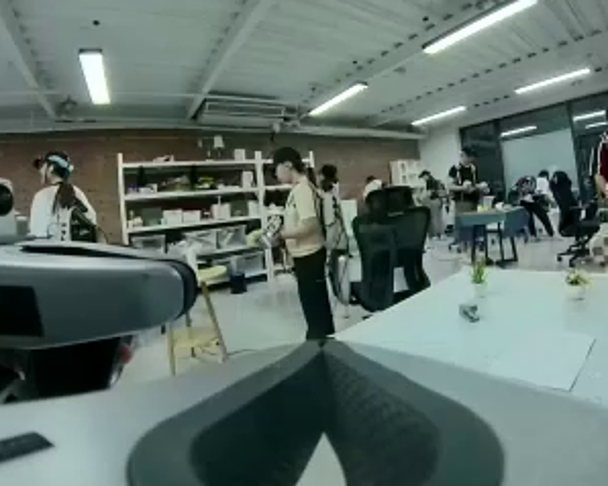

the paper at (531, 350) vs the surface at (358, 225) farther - The surface at (358, 225)
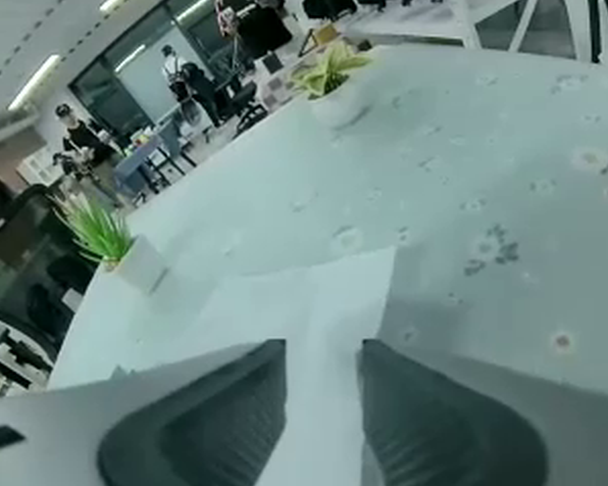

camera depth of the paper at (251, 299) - 0.21m
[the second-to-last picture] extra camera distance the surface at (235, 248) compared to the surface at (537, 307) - 3.93m
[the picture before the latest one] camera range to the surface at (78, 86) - 3.24m
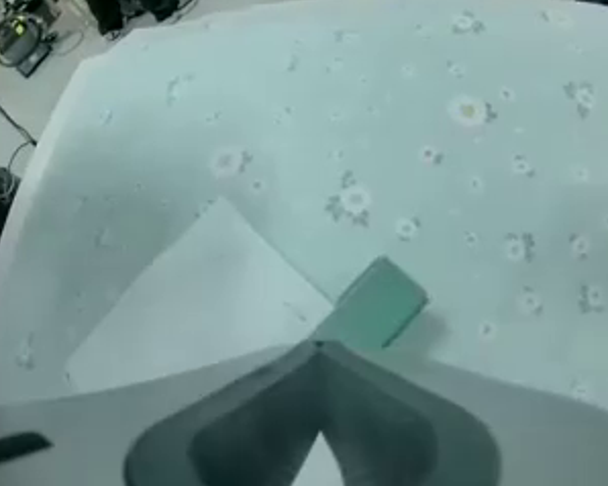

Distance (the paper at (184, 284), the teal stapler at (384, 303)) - 0.11m
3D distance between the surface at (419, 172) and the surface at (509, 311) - 0.08m
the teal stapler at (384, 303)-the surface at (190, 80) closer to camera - The teal stapler at (384, 303)
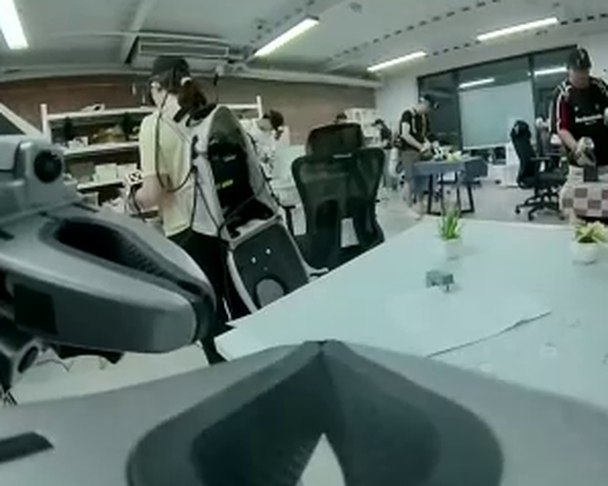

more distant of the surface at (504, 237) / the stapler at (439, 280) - The surface at (504, 237)
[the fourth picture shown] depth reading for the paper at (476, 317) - 0.42m
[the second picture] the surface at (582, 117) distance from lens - 0.14m
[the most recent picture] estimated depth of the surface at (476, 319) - 0.41m
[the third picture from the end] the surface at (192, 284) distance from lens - 0.27m
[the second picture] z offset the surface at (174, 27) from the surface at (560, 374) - 4.03m
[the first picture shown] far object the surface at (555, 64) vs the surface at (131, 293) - The surface at (555, 64)
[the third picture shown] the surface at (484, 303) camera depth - 0.13m
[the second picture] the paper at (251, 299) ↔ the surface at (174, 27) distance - 5.70m
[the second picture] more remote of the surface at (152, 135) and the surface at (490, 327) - The surface at (152, 135)
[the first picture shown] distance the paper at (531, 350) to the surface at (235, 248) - 4.37m
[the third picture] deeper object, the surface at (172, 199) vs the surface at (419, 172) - The surface at (172, 199)
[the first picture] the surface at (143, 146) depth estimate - 4.45m
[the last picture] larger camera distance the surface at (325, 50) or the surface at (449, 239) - The surface at (325, 50)
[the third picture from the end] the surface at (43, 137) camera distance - 4.50m
